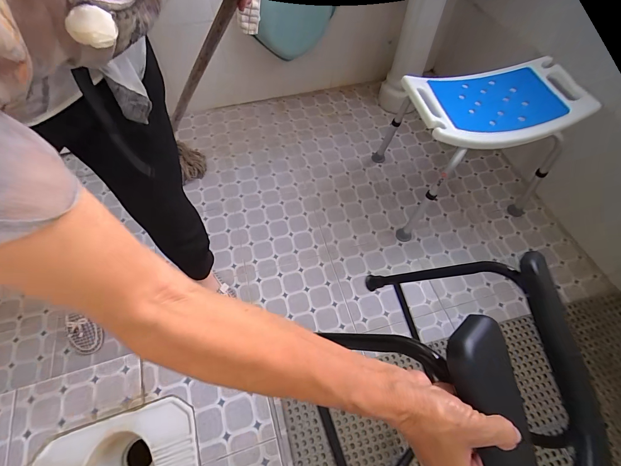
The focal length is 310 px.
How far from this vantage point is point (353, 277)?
108.3cm

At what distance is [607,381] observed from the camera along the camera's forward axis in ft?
3.470

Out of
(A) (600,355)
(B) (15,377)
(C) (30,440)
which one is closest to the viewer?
(C) (30,440)

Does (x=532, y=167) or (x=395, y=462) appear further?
(x=532, y=167)

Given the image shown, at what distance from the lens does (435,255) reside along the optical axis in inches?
44.66

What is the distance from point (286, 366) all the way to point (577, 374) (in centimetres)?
59.5

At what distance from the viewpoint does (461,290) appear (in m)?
1.077

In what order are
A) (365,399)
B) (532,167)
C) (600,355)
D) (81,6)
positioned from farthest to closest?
(532,167), (600,355), (365,399), (81,6)

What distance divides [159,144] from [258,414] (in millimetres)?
657

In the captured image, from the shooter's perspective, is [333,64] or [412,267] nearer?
[412,267]

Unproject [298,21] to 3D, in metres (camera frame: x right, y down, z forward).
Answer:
(-0.050, -0.885, 1.299)

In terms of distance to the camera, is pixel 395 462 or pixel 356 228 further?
pixel 356 228

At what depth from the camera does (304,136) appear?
144.9 cm

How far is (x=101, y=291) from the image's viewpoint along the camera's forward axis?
190mm

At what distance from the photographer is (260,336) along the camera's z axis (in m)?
0.259

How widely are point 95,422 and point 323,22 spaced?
1577 mm

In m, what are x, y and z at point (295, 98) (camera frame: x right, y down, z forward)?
(-0.077, -0.699, 1.618)

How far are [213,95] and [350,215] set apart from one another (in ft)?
3.078

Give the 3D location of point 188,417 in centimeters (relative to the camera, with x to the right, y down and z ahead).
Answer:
(-30.1, 45.5, 76.6)

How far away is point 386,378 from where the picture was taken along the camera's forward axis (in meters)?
0.272

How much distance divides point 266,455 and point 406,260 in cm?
73.4

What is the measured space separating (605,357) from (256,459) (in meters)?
1.204
